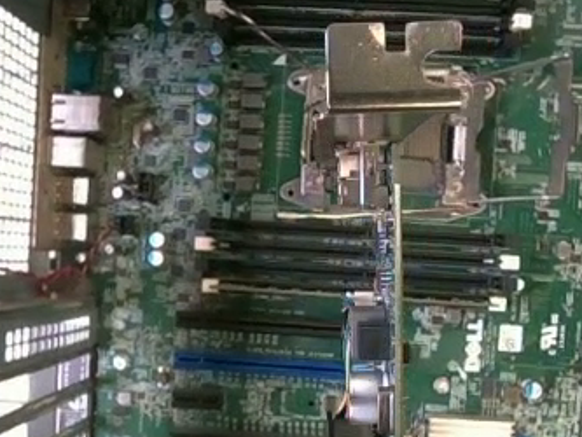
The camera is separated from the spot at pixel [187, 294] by three hundred fifty-one millimetres.
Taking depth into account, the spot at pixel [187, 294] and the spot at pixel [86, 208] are sixty-six millimetres apart.
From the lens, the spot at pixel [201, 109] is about three hundred fifty-seven millimetres away.
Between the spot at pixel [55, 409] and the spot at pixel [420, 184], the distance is two hundred three millimetres.
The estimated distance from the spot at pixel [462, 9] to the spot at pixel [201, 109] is one hundred thirty-seven millimetres.
